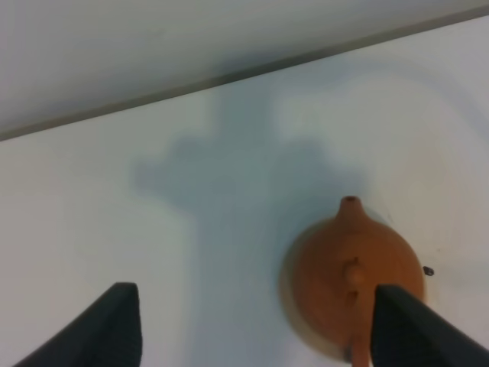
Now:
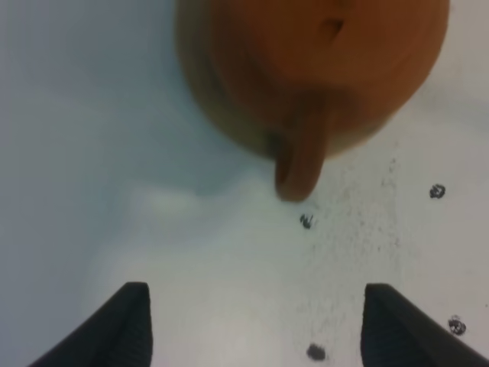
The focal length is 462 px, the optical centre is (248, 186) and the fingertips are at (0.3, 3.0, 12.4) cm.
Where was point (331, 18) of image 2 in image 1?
[351, 291]
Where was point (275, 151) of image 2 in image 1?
[349, 358]
